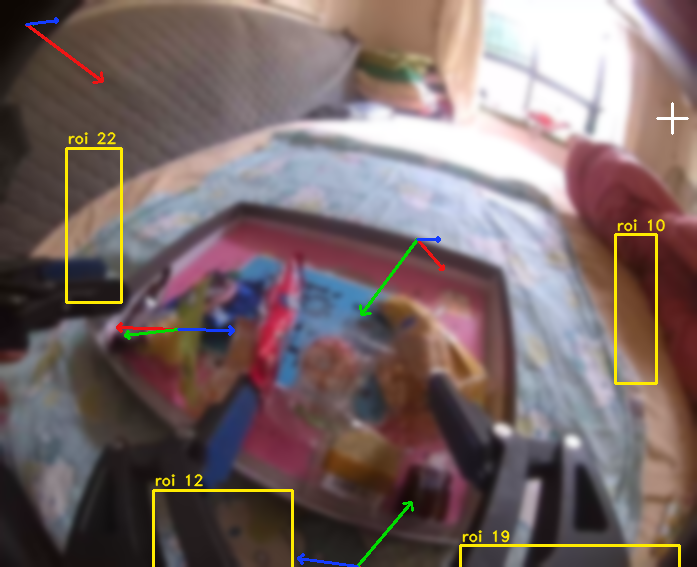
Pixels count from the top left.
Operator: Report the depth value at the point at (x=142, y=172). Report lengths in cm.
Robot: 45.4
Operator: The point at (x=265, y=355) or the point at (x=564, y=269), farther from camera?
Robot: point at (x=564, y=269)
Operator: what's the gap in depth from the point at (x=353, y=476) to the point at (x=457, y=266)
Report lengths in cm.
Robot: 13.8
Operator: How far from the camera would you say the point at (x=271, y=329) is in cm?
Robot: 13.1
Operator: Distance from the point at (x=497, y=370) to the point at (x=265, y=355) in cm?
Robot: 14.8
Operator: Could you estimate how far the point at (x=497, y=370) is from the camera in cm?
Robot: 15.8
